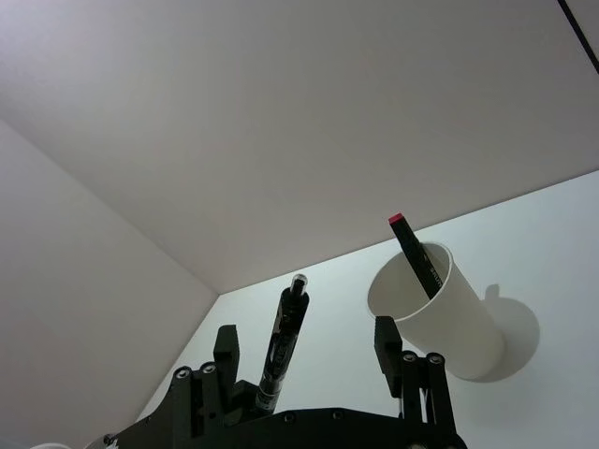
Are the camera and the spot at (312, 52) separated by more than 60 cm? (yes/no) no
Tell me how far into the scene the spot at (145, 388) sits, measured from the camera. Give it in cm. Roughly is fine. 86 cm from the camera.
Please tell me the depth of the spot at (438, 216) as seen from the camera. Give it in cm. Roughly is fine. 55 cm, roughly.
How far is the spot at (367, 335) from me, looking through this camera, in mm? It's roughly 500 mm from the lens.
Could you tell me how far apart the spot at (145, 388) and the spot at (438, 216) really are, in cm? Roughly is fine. 76 cm or so.
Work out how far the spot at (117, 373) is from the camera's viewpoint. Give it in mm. 834 mm or so.
